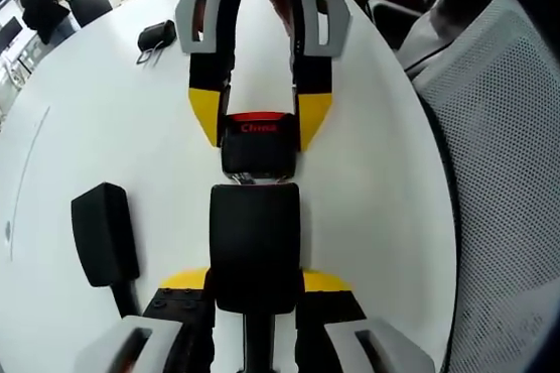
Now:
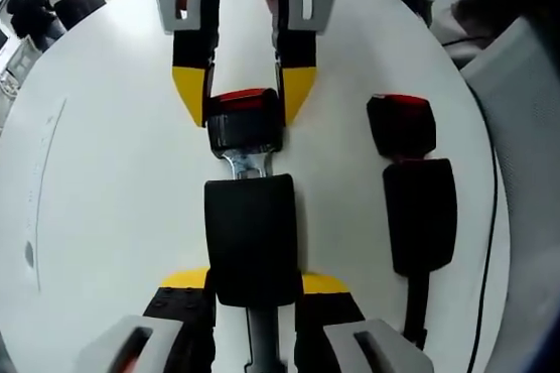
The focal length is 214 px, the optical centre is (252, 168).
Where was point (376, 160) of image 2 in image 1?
hidden
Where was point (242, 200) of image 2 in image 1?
[100, 204]
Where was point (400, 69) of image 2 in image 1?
hidden
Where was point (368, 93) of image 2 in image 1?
hidden
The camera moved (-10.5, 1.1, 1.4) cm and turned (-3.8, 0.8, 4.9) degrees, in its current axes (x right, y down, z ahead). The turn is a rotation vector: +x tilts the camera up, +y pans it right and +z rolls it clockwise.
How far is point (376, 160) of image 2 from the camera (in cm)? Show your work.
In image 1: hidden, so can't triangulate
Depth: about 13.8 cm
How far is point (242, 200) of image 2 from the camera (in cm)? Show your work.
In image 1: (100, 204)
Lens distortion: too large to triangulate
Depth: about 11.1 cm
